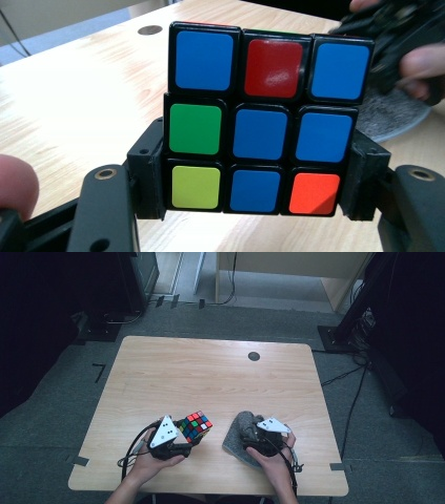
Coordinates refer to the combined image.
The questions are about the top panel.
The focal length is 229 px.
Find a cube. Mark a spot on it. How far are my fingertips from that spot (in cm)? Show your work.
Where the fingertips would meet: at (242, 130), depth ~ 11.2 cm
Cube: at (265, 123), depth ~ 7.6 cm
Ahead = object depth - fingertip depth = 7.6 - 11.2 = -3.6 cm
Right of the fingertips ~ 0.4 cm
Down from the fingertips ~ -0.3 cm
Distance = sqrt(ahead**2 + right**2 + down**2) = sqrt((-3.6)**2 + 0.4**2 + (-0.3)**2) = 3.6 cm
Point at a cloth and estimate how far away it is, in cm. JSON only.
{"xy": [382, 113], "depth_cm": 24.1}
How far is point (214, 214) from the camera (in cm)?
18.2
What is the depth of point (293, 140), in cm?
7.7
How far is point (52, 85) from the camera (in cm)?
32.1
